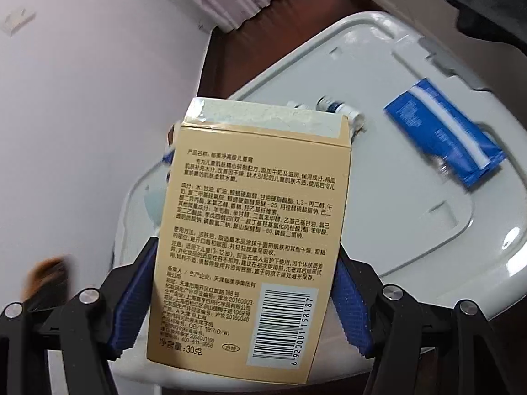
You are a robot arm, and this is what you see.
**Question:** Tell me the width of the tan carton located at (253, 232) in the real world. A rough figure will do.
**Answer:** 7 centimeters

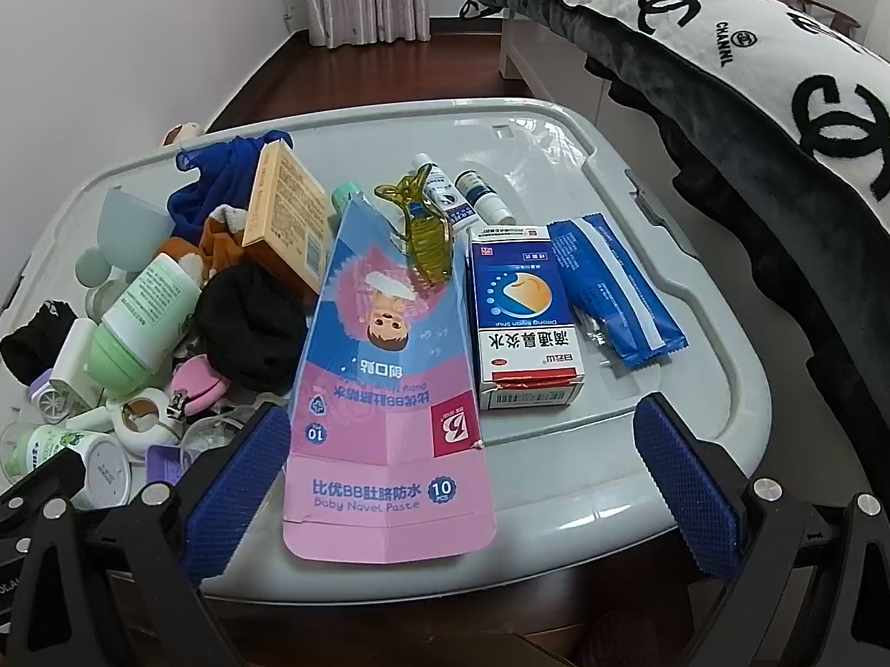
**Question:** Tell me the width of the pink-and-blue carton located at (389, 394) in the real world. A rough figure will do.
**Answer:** 8 centimeters

